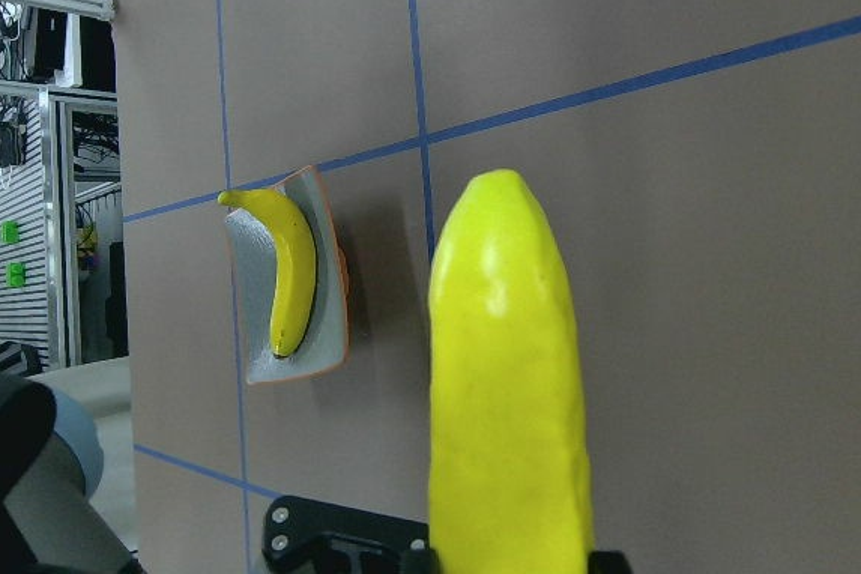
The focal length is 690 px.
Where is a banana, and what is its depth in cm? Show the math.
Location: (265, 205)
Edge pixels: (255, 190), (305, 331)
Span in the image = sqrt((305 - 255)^2 + (331 - 190)^2) = 150 px
Physical span ≈ 16.1 cm
Distance from the camera = focal length * physical span / span in the image = 690 * 16.1 / 150 = 74.1 cm
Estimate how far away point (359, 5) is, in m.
0.755
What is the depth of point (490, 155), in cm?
62.3
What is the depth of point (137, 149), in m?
1.201
